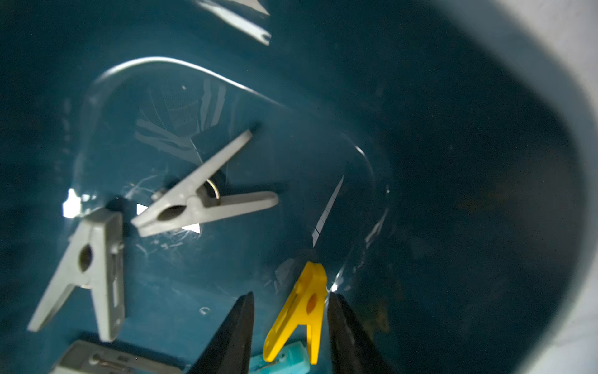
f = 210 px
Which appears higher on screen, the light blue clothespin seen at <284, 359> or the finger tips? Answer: The finger tips.
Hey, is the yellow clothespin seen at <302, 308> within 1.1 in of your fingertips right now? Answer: Yes.
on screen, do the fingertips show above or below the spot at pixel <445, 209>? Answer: Below.
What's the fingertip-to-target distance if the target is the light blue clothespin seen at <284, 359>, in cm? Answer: 4.9 cm.
